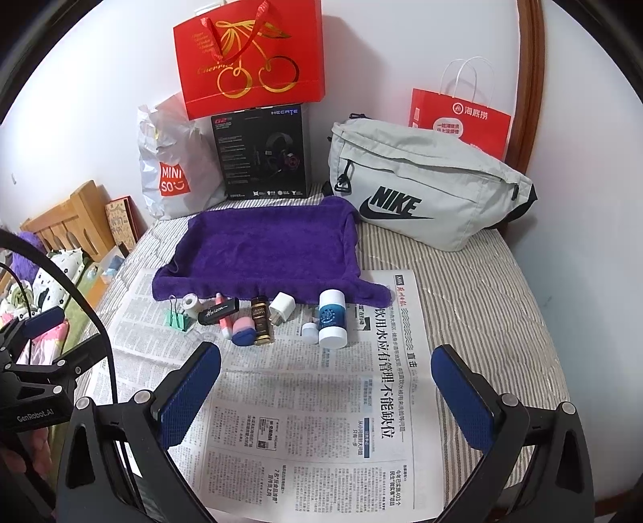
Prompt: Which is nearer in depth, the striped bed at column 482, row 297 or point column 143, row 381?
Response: Point column 143, row 381.

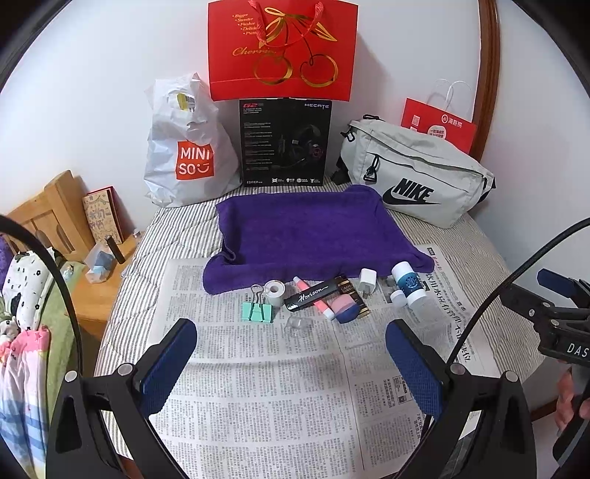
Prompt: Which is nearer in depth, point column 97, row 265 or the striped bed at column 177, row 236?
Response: The striped bed at column 177, row 236.

